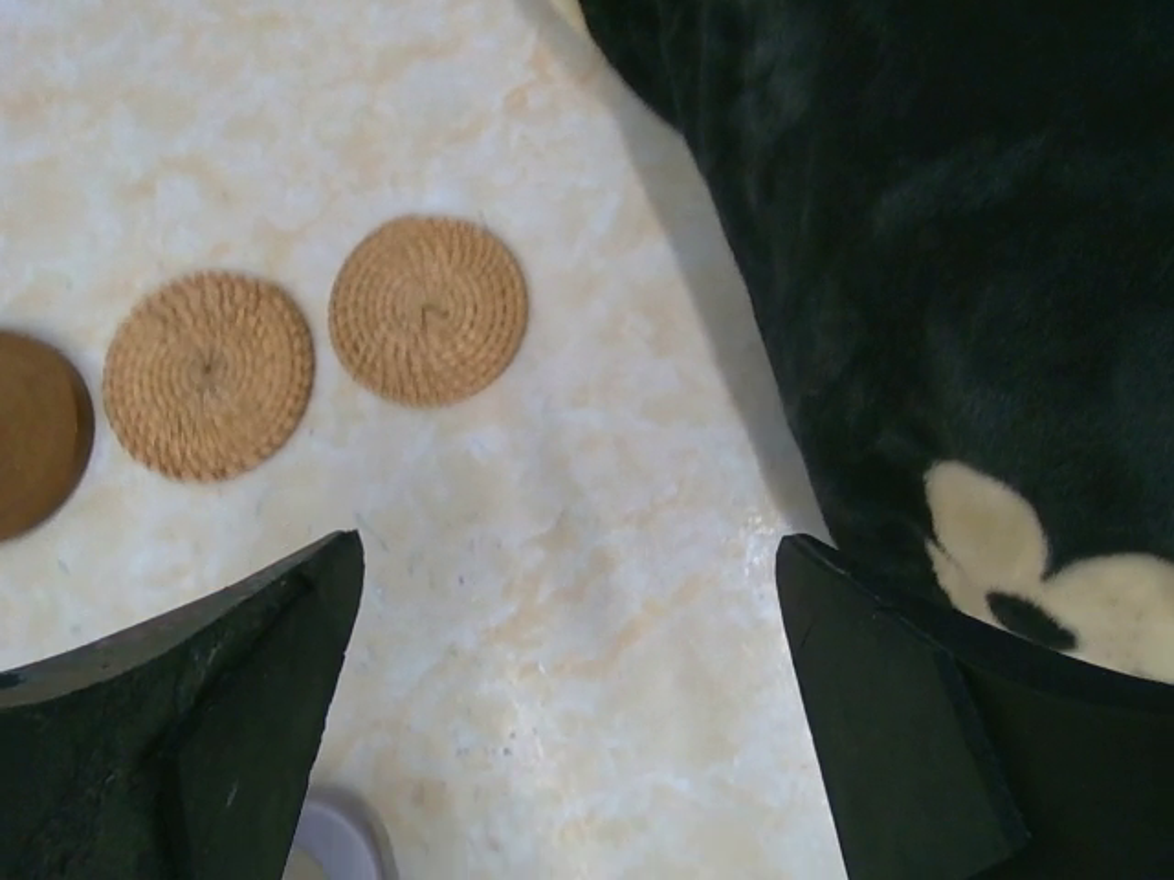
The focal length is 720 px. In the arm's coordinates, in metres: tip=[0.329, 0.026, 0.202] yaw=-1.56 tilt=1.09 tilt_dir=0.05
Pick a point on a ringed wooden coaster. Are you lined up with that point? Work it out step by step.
Ringed wooden coaster: pixel (46, 411)
Going straight down, the gripper lands at: (604, 575)
Offset right in the image: about -0.273 m
Offset up in the image: about 0.078 m
Image right, in the arm's axes = (cos(yaw), sin(yaw)) = (cos(-1.56), sin(-1.56)) = (0.011, -1.000)
Image up, in the arm's axes = (-sin(yaw), cos(yaw)) = (1.000, 0.011)
Move = offset right * image right + offset up * image up = -0.273 * (0.011, -1.000) + 0.078 * (1.000, 0.011) = (0.075, 0.274) m
Goal = tip + move = (0.329, 0.026) + (0.075, 0.274) = (0.404, 0.300) m
Length of the move = sqrt(0.075^2 + 0.274^2) = 0.284 m
Lined up (within 0.02 m)? 0.284 >= 0.02, so no
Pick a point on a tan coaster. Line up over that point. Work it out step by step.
Tan coaster: pixel (430, 307)
Going straight down, the gripper lands at: (604, 575)
Offset right in the image: about -0.085 m
Offset up in the image: about 0.130 m
Image right, in the arm's axes = (cos(yaw), sin(yaw)) = (cos(-1.56), sin(-1.56)) = (0.011, -1.000)
Image up, in the arm's axes = (-sin(yaw), cos(yaw)) = (1.000, 0.011)
Move = offset right * image right + offset up * image up = -0.085 * (0.011, -1.000) + 0.130 * (1.000, 0.011) = (0.129, 0.086) m
Goal = tip + move = (0.329, 0.026) + (0.129, 0.086) = (0.458, 0.112) m
Length of the move = sqrt(0.129^2 + 0.086^2) = 0.155 m
Lined up already (within 0.02 m)? 0.155 >= 0.02, so no
